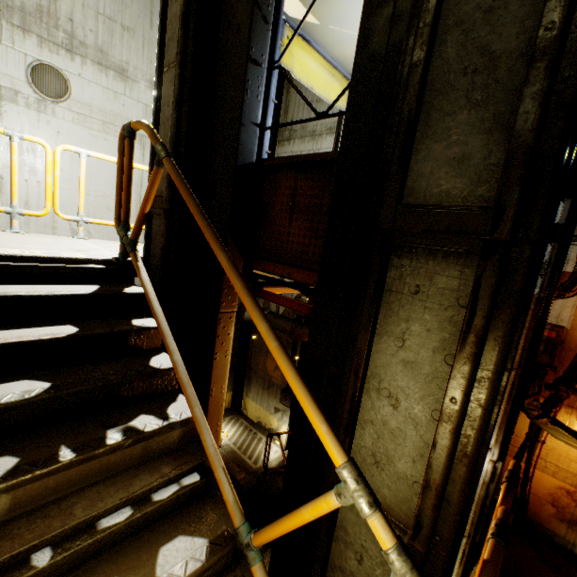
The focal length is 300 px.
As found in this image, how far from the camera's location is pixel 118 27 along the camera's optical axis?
7.80 meters

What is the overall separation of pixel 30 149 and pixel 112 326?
7.27m

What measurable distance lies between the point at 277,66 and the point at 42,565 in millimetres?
4200

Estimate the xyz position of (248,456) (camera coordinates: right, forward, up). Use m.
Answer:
(-1.39, 10.64, -5.95)

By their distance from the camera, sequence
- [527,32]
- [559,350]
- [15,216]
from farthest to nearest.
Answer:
1. [559,350]
2. [15,216]
3. [527,32]

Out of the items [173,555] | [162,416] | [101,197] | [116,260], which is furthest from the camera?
[101,197]

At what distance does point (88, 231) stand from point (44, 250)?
610cm

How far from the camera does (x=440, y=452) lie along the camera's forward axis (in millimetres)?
1382

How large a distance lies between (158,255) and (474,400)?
3332 millimetres

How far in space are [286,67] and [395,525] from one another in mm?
5061

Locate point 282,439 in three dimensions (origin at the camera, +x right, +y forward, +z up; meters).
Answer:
(-0.21, 11.53, -5.80)

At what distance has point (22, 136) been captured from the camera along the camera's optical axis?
409 centimetres

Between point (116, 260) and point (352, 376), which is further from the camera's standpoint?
point (116, 260)

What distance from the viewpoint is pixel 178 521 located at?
1970 mm

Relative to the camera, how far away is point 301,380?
149 cm

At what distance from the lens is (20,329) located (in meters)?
2.27

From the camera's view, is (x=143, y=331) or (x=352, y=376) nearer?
(x=352, y=376)

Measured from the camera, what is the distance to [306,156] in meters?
2.99

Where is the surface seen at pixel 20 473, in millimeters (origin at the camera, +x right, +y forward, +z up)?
(-1432, 1616, -992)

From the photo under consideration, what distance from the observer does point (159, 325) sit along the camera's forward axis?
8.27ft

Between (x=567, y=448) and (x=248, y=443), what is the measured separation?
30.3ft

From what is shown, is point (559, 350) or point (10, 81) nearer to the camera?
point (559, 350)

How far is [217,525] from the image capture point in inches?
78.0
